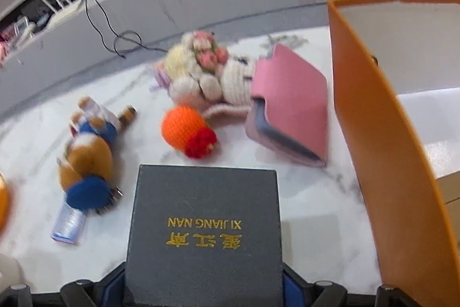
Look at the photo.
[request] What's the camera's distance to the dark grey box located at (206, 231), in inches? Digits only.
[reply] 4.8
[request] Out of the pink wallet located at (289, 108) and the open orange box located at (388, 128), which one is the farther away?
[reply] pink wallet
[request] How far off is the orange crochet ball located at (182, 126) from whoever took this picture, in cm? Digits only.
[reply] 25.9
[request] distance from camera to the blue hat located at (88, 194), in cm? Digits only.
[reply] 26.7
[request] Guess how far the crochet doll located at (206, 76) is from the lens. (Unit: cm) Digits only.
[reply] 25.6
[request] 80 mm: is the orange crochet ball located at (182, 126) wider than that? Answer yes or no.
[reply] No
